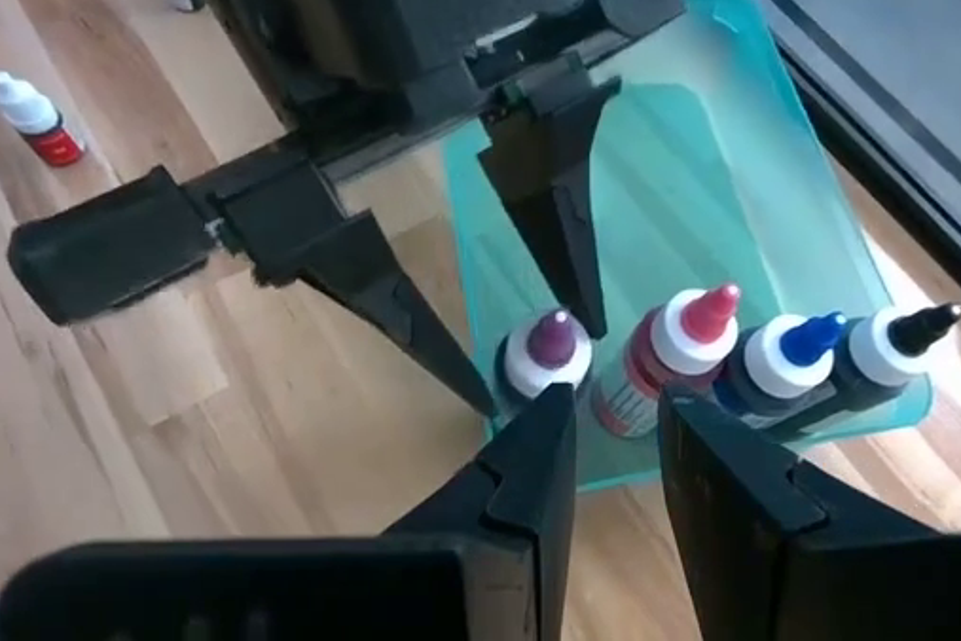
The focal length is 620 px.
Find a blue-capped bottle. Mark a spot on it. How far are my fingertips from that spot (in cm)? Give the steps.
Where the fingertips would meet: pixel (624, 407), depth ~ 10.9 cm
Blue-capped bottle: pixel (770, 384), depth ~ 21.4 cm
Forward = object depth - fingertip depth = 21.4 - 10.9 = 10.5 cm
Right of the fingertips ~ 6.1 cm
Down from the fingertips ~ 1.0 cm
Straight-line distance = sqrt(forward**2 + right**2 + down**2) = sqrt(10.5**2 + 6.1**2 + 1.0**2) = 12.2 cm
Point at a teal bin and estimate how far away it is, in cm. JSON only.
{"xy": [719, 205], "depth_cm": 36.2}
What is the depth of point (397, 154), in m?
0.17
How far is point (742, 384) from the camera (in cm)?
22.2
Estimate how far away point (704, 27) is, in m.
0.36
